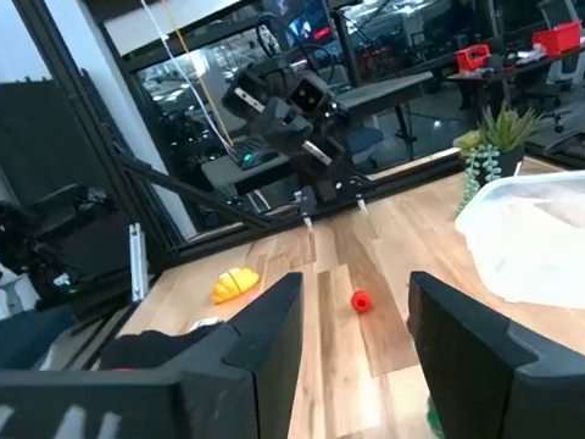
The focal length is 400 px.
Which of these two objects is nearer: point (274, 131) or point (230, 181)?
point (274, 131)

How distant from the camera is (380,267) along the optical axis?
1.668 feet

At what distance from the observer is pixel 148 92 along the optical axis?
364.6 cm

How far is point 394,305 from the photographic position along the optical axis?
0.42 meters

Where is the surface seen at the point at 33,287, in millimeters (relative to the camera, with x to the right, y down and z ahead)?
(-515, 135, 829)

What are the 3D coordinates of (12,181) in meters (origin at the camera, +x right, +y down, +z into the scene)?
(-1.786, -0.246, 2.673)

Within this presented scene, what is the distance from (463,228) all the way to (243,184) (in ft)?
2.85

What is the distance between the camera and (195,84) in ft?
11.90

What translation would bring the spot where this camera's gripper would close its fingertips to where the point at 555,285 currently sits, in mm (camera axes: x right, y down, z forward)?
(203, 38, 210)

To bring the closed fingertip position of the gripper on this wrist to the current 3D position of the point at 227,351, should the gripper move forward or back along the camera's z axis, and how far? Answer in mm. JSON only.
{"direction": "back", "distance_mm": 43}

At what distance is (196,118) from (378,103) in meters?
2.79

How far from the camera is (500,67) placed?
2187mm

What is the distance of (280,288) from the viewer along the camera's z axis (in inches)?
3.70

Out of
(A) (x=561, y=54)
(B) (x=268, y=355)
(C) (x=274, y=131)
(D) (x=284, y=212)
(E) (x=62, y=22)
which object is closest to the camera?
(B) (x=268, y=355)

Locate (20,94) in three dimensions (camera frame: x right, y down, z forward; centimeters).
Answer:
(-184.7, -85.0, 283.6)

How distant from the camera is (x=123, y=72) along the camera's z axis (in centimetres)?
357.5

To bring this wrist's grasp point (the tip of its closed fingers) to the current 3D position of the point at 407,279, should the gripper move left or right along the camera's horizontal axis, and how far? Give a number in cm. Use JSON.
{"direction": "right", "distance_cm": 11.7}

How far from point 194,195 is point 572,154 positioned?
644mm

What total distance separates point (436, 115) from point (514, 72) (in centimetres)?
132.8

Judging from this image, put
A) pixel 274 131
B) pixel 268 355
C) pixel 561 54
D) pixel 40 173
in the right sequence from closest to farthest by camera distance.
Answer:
1. pixel 268 355
2. pixel 274 131
3. pixel 561 54
4. pixel 40 173

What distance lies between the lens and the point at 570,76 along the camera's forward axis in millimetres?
3332

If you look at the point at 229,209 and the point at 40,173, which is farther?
the point at 40,173

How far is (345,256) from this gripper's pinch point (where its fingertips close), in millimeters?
470

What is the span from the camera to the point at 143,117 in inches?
141.70

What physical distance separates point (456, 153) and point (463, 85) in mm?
1991

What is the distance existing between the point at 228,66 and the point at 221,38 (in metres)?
0.24

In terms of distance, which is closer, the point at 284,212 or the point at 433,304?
the point at 433,304
